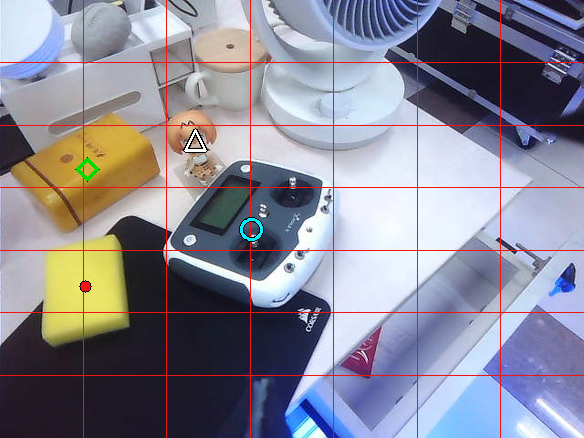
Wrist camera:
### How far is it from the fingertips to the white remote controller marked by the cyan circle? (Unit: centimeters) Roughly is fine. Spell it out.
Thirty-four centimetres

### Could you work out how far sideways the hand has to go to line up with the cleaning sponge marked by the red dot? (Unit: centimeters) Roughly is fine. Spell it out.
Twenty centimetres to the left

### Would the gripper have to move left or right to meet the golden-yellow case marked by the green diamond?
Left

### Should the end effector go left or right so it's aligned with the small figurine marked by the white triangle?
Left

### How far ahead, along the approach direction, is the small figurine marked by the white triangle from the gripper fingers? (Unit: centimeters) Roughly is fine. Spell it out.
Forty centimetres

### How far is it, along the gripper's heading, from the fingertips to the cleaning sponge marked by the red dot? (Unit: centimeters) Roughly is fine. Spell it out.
Twenty-six centimetres

